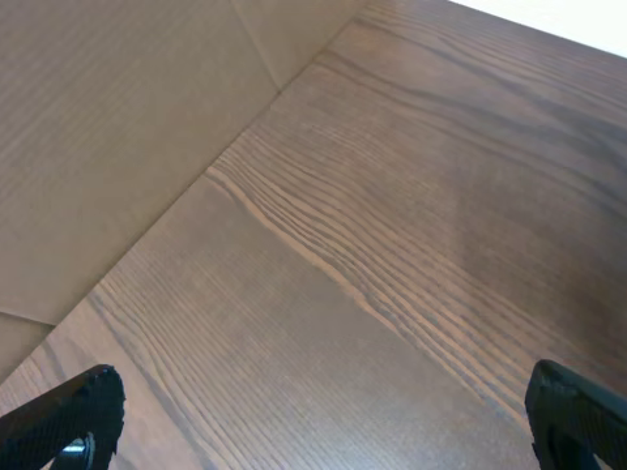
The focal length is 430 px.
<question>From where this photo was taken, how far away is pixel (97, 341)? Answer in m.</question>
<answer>0.443 m</answer>
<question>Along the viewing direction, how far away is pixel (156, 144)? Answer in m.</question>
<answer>0.434 m</answer>
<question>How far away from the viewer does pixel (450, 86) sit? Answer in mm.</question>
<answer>453 mm</answer>
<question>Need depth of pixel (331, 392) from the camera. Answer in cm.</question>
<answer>35.8 cm</answer>
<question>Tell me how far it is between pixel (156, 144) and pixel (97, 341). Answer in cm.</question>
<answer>21.5 cm</answer>
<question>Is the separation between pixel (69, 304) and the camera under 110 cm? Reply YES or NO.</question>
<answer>YES</answer>
